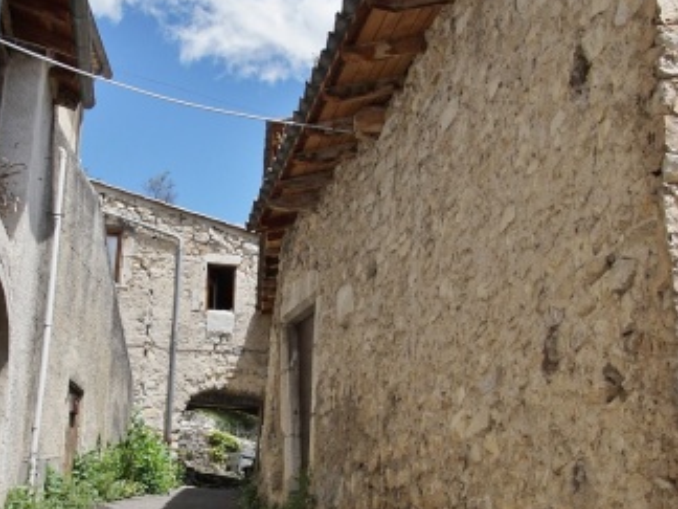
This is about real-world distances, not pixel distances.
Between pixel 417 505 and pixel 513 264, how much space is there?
1.48 metres

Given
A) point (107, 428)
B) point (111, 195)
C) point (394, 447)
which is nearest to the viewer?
point (394, 447)

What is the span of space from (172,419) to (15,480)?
329 inches

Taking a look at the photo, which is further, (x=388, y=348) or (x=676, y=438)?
(x=388, y=348)

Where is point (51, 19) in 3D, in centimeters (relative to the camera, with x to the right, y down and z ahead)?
(-219, -178, 710)

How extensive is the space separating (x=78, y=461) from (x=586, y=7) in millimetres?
8444

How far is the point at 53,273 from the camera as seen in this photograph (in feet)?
27.0

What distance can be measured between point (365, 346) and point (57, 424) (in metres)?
4.18

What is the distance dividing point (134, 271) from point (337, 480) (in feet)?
35.0

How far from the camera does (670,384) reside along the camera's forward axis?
2718 mm

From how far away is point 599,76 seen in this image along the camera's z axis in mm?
3327

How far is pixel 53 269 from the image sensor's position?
8.25 meters

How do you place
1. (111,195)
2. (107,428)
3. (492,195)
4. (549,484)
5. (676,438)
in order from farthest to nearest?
1. (111,195)
2. (107,428)
3. (492,195)
4. (549,484)
5. (676,438)

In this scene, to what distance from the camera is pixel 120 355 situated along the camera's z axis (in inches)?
525

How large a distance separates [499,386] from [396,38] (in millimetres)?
2232

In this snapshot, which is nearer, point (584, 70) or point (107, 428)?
point (584, 70)

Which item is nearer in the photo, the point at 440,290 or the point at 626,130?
the point at 626,130

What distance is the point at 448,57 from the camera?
4892mm

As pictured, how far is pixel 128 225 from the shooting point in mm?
16251

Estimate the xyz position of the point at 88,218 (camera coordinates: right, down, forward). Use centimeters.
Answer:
(-273, -39, 1011)

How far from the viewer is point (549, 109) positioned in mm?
3692

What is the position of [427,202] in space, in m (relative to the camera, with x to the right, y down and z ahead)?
(0.46, -0.27, 5.02)

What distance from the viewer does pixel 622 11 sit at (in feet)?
10.6
